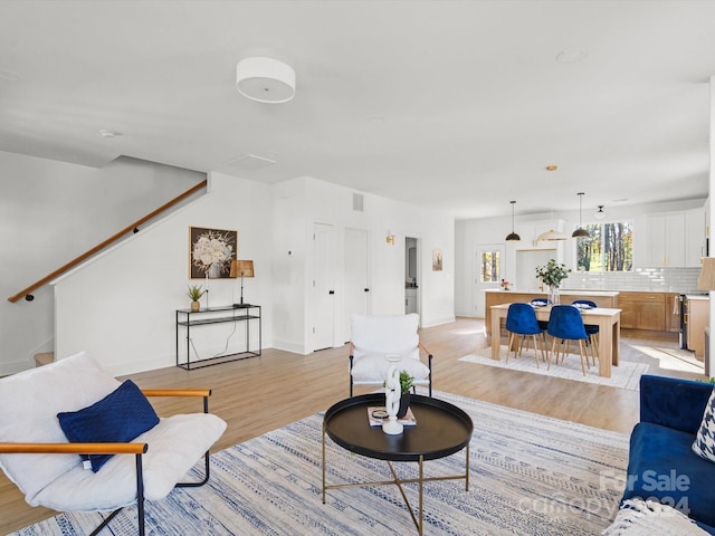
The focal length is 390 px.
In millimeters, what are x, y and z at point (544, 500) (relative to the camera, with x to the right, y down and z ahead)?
(1046, 1303, 2166)

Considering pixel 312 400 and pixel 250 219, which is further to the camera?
pixel 250 219

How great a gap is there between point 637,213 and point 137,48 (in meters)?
9.52

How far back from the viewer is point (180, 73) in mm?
2854

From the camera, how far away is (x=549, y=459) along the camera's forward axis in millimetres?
2631

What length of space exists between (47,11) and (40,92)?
1.27 meters

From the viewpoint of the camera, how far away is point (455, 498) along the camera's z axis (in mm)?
2189

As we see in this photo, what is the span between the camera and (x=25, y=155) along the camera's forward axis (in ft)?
16.1

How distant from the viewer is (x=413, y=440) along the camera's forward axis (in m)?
2.04

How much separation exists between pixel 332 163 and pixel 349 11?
311 cm

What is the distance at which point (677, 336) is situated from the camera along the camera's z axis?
7.56 metres

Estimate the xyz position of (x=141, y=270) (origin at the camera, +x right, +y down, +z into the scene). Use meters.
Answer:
(-2.84, 0.04, 5.09)

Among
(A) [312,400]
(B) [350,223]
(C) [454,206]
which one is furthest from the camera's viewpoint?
(C) [454,206]

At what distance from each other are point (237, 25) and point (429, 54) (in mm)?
1242

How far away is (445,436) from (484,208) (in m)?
7.52

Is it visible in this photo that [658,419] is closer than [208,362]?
Yes

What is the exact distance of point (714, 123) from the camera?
286 cm

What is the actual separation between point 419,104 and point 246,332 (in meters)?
4.30

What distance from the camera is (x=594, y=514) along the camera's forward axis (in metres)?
2.04

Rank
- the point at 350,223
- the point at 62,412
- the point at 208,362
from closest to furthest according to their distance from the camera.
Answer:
1. the point at 62,412
2. the point at 208,362
3. the point at 350,223

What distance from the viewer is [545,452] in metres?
2.72

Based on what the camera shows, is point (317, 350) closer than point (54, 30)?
No

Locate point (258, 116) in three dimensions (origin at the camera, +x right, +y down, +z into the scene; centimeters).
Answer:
(-94, -145, 370)
